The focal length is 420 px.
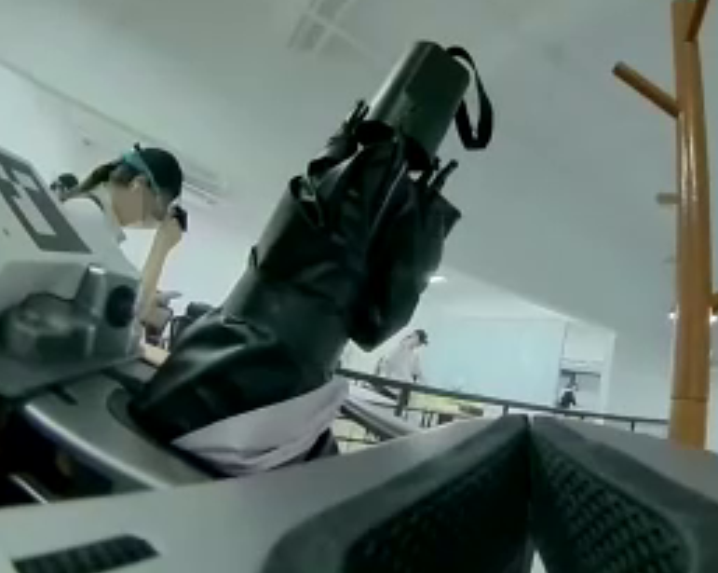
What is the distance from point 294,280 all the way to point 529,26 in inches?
121.48

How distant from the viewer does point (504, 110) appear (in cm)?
337.9

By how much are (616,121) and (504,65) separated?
1.09 metres

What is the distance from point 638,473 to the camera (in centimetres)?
7.0

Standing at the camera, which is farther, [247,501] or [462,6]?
[462,6]

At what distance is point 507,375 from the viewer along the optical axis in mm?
5642

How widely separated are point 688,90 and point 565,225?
4.58 meters

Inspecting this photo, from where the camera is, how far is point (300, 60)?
3481 mm

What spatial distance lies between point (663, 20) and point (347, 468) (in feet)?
9.93

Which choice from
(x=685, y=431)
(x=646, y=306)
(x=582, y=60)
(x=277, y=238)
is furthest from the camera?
(x=646, y=306)

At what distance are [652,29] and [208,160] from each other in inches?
160.16

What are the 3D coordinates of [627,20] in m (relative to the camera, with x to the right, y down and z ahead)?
(1.605, -1.703, 1.962)

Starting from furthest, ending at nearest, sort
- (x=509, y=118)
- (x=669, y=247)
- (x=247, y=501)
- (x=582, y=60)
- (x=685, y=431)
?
(x=669, y=247) > (x=509, y=118) > (x=582, y=60) > (x=685, y=431) > (x=247, y=501)

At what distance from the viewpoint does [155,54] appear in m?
3.50

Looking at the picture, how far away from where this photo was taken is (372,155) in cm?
16.0

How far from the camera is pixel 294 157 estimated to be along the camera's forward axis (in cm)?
429.4

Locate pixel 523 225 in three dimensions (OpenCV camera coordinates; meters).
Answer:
(1.805, -0.664, 4.447)

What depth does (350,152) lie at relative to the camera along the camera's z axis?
16.4 centimetres

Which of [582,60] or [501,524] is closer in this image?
[501,524]

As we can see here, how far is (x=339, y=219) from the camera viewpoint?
157mm

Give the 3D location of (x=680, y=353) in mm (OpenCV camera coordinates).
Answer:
(246, 65, 272)

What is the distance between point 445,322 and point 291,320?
6.09 m

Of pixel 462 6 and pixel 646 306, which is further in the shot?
pixel 646 306
